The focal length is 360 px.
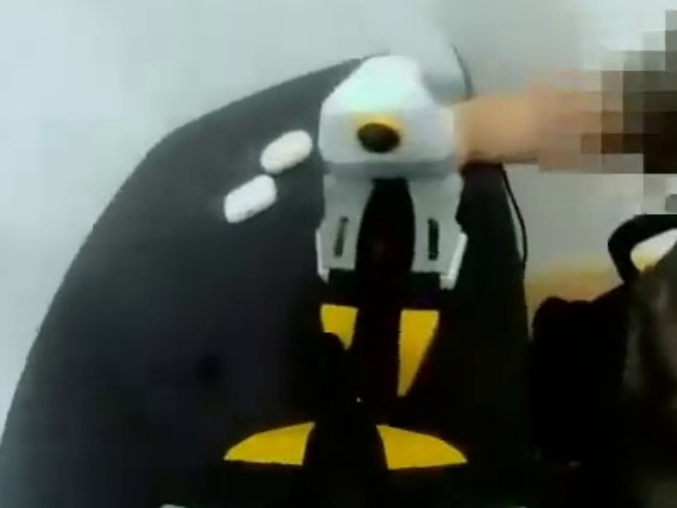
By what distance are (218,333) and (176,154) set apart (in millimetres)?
482

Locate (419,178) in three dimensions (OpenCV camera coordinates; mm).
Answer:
(49, -46, 209)

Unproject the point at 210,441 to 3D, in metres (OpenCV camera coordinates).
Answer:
(-0.091, 0.131, 0.215)

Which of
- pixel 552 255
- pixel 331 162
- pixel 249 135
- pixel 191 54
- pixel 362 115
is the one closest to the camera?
pixel 362 115

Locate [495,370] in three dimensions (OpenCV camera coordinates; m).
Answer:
(0.088, 0.065, 0.180)

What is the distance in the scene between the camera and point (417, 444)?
0.308 ft

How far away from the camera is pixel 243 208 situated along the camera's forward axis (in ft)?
1.169

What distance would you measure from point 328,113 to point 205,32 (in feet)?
2.055

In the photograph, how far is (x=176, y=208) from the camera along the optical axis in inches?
18.13

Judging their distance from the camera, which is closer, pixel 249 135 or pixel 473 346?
pixel 473 346

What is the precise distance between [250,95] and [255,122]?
0.180 meters

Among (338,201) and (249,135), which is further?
(249,135)

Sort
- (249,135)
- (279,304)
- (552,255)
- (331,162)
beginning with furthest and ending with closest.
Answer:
1. (552,255)
2. (249,135)
3. (279,304)
4. (331,162)

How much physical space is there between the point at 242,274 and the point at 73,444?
0.891 feet

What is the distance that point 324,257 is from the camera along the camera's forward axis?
217mm

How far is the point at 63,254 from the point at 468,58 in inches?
33.46

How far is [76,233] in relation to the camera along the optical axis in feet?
1.861

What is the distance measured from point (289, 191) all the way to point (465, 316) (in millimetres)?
227

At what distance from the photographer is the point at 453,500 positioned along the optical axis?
63 millimetres

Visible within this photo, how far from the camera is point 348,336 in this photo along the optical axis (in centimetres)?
19.3

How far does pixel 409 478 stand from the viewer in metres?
0.075

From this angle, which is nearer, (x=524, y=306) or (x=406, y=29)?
(x=524, y=306)

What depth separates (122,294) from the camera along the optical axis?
38.2 cm
